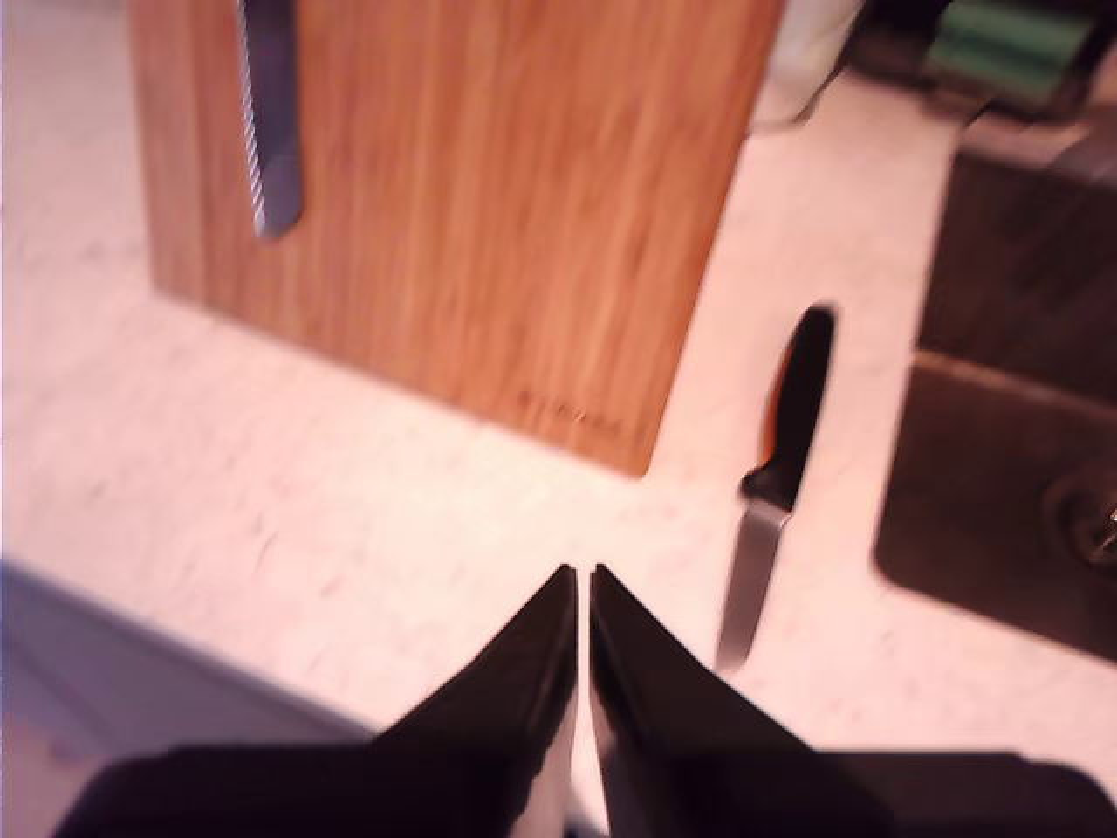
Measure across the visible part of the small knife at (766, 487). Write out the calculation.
True size ≈ 2.4 cm
Edges: (742, 480), (797, 497)
Size in pixels = √((797 − 742)² + (497 − 480)²) = 58 px
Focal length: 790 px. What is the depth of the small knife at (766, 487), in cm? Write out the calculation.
Depth = focal length × true size / size in pixels = 790 × 2.4 / 58 = 32.7 cm
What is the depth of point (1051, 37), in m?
0.523
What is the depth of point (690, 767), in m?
0.066
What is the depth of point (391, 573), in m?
0.323
